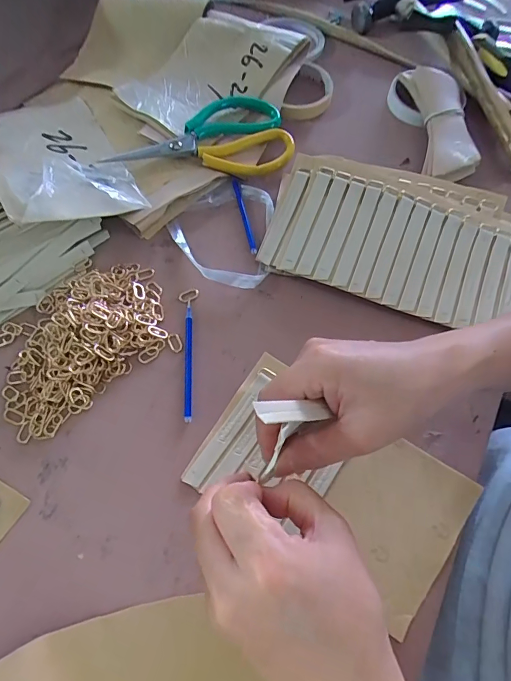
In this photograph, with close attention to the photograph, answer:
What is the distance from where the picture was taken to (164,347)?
34.3 cm

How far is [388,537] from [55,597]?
227 mm

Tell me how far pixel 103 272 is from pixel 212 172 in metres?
0.153

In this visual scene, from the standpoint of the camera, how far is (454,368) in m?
0.238

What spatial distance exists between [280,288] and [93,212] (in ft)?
0.586

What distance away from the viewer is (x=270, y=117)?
0.452m

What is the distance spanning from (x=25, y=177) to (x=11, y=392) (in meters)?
0.184

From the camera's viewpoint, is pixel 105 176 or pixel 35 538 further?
pixel 105 176

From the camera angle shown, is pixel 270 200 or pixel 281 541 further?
pixel 270 200

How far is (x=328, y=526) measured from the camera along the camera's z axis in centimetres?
21.0

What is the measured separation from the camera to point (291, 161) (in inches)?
16.52

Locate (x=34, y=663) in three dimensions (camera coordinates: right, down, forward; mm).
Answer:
(-130, 190, 241)

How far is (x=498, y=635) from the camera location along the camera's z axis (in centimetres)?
25.5

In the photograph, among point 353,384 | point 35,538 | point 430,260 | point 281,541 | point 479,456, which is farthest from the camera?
point 430,260

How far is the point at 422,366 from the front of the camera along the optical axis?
9.31 inches

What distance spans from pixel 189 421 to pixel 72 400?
9.3 centimetres

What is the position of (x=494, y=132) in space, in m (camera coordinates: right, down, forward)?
(0.259, -0.226, 0.444)

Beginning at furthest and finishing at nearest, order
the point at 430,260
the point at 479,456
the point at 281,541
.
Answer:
the point at 430,260, the point at 479,456, the point at 281,541

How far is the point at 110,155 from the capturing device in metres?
0.399

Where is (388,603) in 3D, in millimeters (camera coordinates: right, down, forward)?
(89, 176, 274)

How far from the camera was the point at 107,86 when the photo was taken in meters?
0.449

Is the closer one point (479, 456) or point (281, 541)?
point (281, 541)

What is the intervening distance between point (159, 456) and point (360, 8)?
0.588 meters
